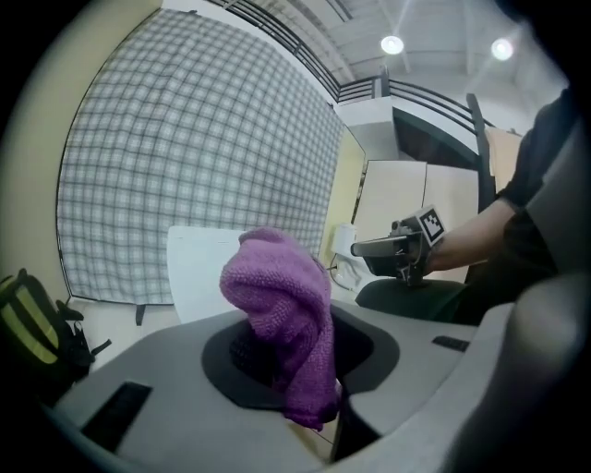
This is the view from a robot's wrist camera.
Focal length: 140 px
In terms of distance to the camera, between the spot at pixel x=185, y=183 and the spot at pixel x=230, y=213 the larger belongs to the spot at pixel x=230, y=213.
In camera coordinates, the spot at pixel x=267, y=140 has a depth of 71.6 centimetres.
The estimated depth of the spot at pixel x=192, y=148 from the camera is 46.8 centimetres.
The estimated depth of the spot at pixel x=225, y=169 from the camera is 59.9 centimetres.
